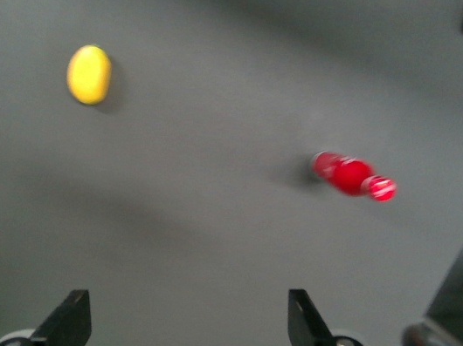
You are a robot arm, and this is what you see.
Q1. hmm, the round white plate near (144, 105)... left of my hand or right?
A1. I don't see a round white plate.

Q2. Estimate the left/right move needed to align the gripper with the bottle near (351, 175).
A2. 19.0 centimeters to the right

